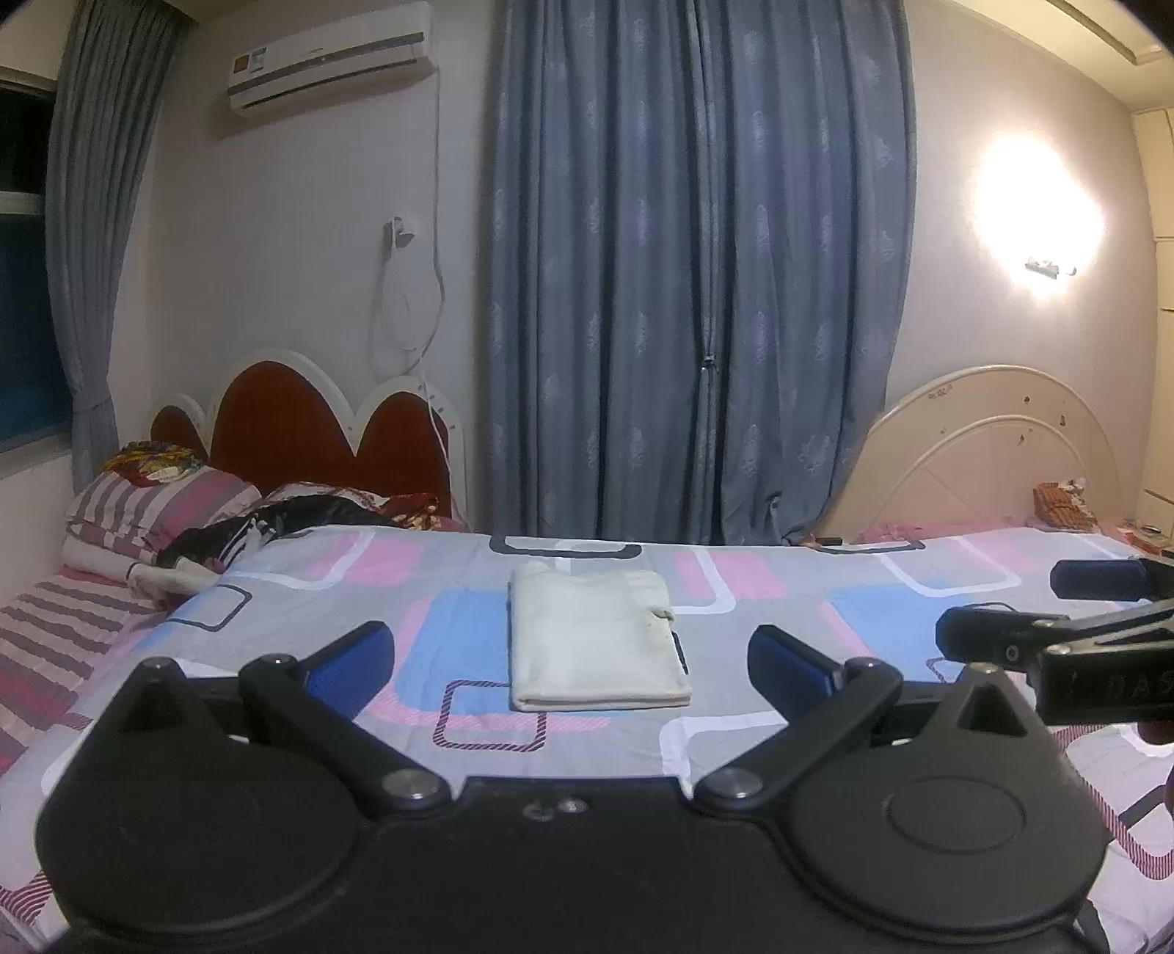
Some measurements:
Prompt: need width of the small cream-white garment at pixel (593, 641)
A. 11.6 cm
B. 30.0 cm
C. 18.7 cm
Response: C.

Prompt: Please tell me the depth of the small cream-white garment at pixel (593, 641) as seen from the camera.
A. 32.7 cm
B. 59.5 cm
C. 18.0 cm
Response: B.

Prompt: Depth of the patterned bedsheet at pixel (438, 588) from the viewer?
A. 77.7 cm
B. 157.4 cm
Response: A.

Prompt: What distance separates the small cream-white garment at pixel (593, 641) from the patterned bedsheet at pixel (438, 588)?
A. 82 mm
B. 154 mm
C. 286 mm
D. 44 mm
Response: C.

